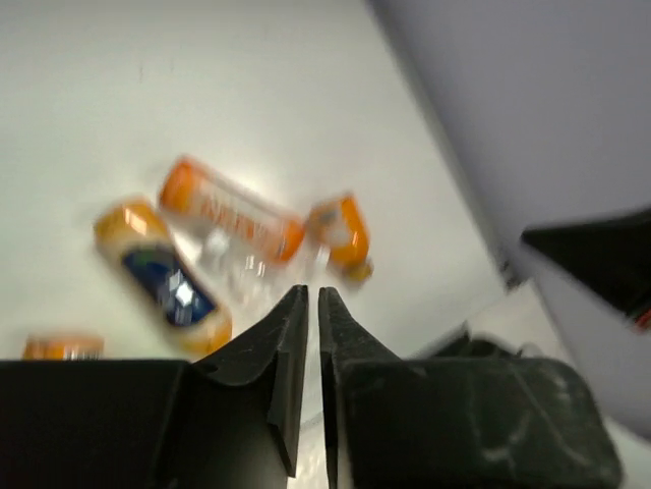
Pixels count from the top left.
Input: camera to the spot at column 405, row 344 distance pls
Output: I'd estimate 23.5 in.
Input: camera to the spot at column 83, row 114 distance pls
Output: I'd estimate 19.2 in.
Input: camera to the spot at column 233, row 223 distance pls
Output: I'd estimate 18.5 in.
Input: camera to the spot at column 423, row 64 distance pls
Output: I'd estimate 30.4 in.
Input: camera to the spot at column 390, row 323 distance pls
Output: I'd estimate 23.4 in.
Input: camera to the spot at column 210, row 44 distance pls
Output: I'd estimate 23.5 in.
